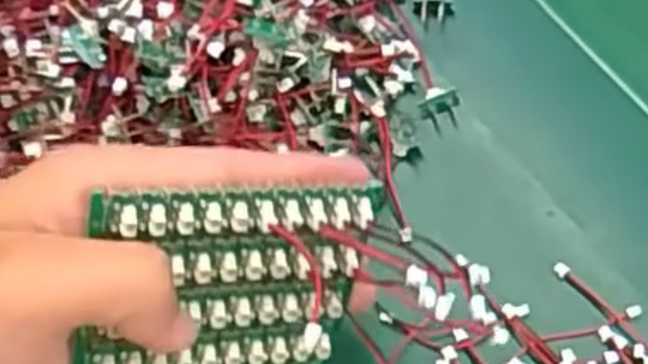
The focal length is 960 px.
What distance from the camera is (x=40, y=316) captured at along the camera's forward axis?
9.16 inches

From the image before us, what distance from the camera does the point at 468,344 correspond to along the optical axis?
1.078ft

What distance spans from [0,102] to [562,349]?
0.745 feet

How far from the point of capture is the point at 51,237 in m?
0.242

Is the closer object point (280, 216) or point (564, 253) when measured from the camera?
point (280, 216)

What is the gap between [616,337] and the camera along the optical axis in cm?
32.2

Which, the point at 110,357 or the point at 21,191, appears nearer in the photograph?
the point at 21,191

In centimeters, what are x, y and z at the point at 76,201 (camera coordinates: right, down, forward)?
(-6.3, 0.5, 25.0)

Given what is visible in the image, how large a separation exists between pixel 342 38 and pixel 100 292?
167 millimetres

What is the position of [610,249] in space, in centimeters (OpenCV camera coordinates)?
(10.3, 2.4, 33.9)

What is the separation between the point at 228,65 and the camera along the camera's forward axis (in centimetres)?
35.2

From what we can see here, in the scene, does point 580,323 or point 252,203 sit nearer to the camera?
point 252,203

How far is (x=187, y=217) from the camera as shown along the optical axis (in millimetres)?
255

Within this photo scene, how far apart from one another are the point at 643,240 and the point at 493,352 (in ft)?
0.227

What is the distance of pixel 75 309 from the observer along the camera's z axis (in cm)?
23.6

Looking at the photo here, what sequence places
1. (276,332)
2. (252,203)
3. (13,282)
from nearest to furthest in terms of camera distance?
(13,282) < (252,203) < (276,332)

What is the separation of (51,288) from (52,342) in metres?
0.018

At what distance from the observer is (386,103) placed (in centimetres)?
37.1

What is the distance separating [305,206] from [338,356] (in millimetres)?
93

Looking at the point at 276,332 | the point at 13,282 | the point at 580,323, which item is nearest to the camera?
the point at 13,282

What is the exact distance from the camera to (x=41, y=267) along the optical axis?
0.234 metres

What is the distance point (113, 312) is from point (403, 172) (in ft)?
0.512

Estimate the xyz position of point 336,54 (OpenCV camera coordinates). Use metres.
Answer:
(0.005, -0.048, 0.364)
